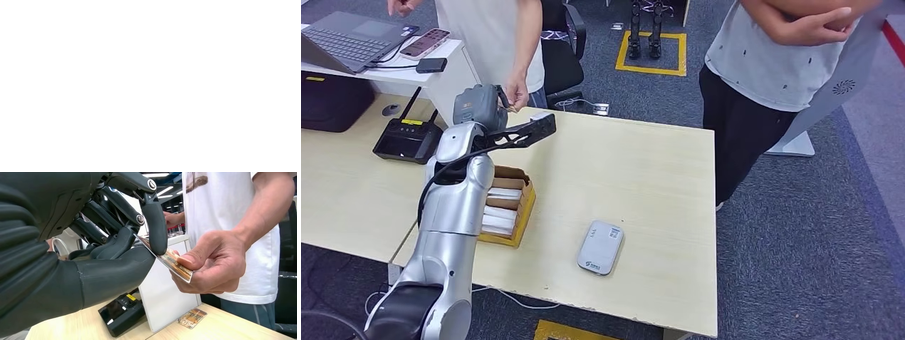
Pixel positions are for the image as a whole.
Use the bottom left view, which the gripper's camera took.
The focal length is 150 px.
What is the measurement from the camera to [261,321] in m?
0.435

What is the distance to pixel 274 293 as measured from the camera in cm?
42.1
